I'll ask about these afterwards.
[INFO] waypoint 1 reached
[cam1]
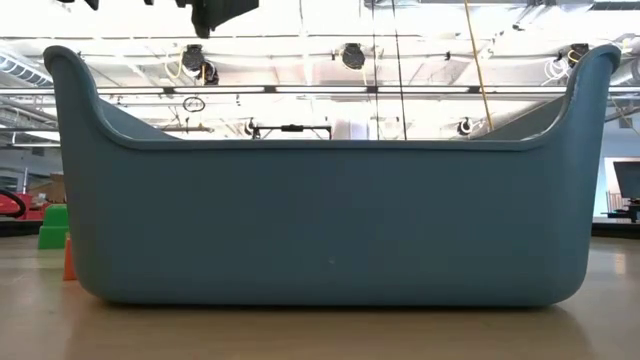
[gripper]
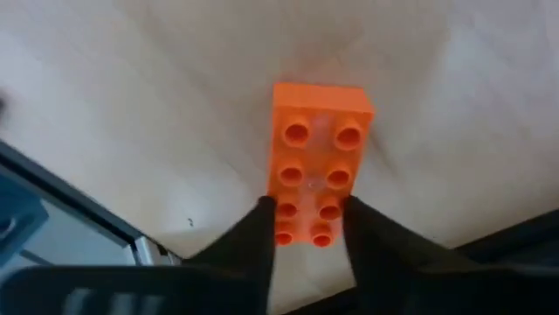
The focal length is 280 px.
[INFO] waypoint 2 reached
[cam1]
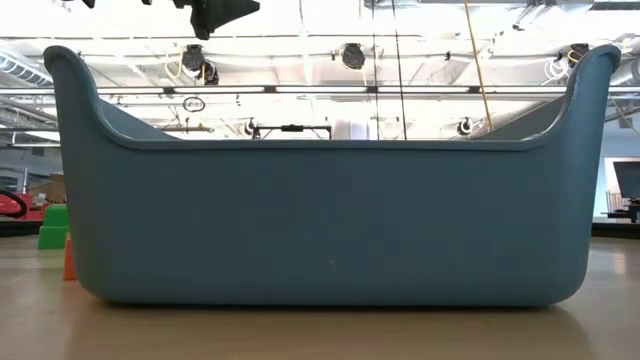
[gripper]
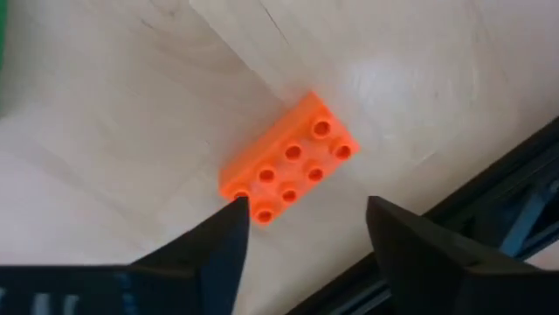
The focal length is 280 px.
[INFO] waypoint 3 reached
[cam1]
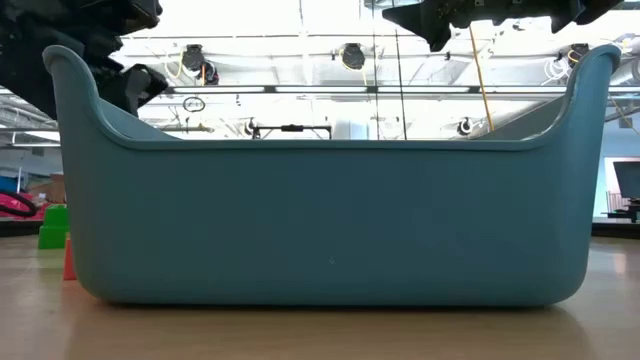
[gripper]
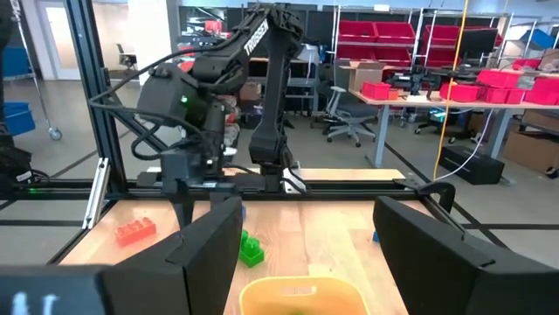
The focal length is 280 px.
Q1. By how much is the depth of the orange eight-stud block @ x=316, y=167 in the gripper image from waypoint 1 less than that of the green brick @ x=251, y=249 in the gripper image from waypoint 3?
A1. 37.1 cm

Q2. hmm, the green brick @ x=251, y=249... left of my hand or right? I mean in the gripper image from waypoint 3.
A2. left

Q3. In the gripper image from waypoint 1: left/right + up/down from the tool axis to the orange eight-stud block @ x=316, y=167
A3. right 0.1 cm / up 2.0 cm

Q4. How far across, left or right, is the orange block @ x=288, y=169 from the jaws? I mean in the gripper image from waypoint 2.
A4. left 0.7 cm

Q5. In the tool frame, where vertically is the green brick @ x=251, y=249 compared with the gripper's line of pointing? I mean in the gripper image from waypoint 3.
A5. down 24.9 cm

